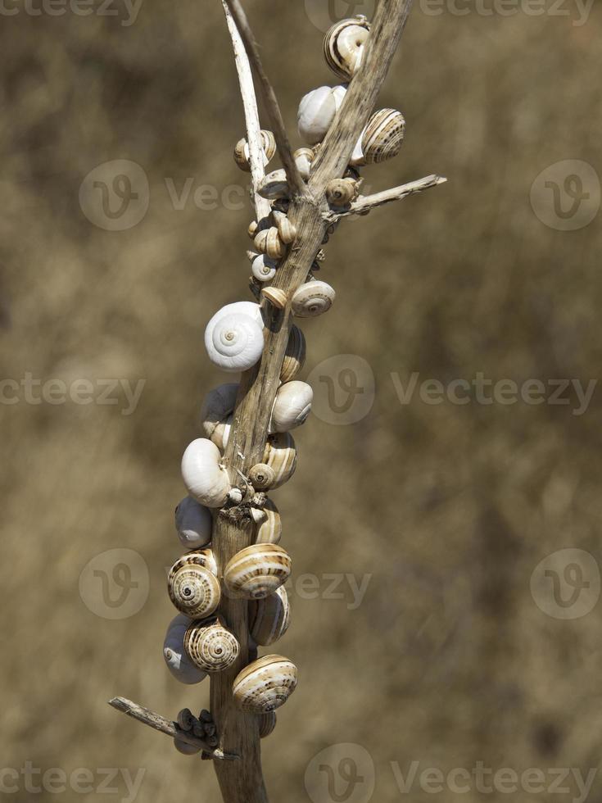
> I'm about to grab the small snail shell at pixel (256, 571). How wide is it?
My estimate is 0.015 meters.
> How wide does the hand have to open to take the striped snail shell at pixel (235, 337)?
I'd estimate 0.015 meters.
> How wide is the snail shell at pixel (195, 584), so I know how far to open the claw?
About 0.014 meters, judging by the image.
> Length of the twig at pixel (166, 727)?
It measures roughly 0.031 meters.
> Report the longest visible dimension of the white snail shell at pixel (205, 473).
It's 0.015 meters long.
